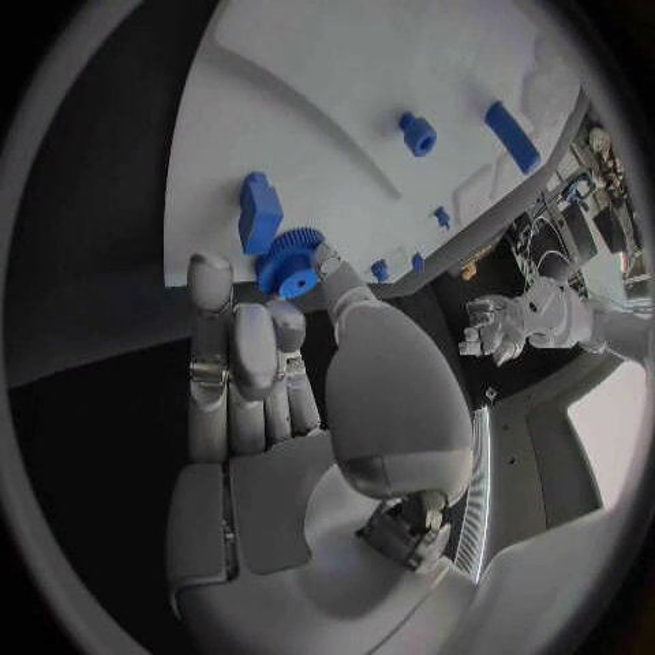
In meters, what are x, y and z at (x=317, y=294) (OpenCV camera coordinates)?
(-0.007, -0.037, 0.255)

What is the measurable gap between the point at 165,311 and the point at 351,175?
165mm

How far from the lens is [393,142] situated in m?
0.078

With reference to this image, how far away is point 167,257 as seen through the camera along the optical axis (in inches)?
3.21

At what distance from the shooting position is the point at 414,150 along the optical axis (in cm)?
5.8

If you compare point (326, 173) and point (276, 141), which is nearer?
point (276, 141)

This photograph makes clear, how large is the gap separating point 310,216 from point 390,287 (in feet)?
1.170

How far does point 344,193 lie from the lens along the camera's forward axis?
4.22 inches

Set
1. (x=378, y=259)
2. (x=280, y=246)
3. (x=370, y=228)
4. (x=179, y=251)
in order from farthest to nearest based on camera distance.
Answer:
(x=378, y=259), (x=370, y=228), (x=280, y=246), (x=179, y=251)

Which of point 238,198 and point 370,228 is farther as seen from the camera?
point 370,228

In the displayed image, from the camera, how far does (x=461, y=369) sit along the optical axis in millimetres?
2237

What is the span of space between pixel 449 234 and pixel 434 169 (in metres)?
0.196

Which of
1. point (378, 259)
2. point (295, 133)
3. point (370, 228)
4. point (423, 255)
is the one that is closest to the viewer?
point (295, 133)

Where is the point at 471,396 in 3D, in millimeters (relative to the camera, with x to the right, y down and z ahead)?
(2185, 813, 2098)

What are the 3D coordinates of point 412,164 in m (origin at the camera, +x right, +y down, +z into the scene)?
(0.061, -0.089, 0.098)

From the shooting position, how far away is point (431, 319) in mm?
1937

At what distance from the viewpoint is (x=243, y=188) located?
0.243 ft

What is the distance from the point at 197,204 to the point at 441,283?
9.942 feet

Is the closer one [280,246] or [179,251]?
[179,251]

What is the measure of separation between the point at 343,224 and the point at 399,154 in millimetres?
61

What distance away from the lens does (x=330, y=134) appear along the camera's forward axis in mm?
68

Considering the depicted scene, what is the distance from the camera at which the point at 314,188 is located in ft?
0.313

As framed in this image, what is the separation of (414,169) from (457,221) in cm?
18.1
